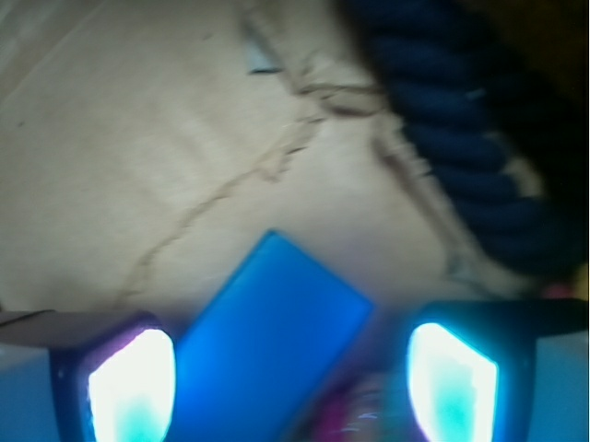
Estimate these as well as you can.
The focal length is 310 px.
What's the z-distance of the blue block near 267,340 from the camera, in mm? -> 65
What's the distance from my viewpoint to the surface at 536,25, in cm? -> 7.9
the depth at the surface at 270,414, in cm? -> 6.4
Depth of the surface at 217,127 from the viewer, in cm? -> 8.1
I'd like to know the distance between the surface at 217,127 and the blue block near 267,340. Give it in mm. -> 55
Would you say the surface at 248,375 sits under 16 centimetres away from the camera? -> yes
